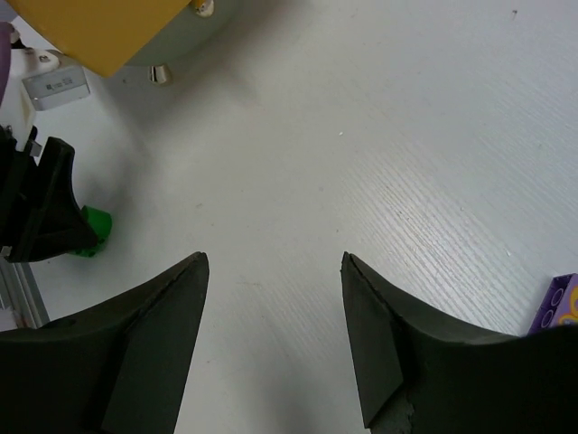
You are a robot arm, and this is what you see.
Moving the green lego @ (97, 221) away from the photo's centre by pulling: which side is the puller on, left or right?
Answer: Left.
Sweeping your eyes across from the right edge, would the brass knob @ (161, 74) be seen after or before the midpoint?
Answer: After.
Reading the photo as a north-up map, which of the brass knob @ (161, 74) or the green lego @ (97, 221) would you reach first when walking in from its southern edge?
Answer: The green lego.
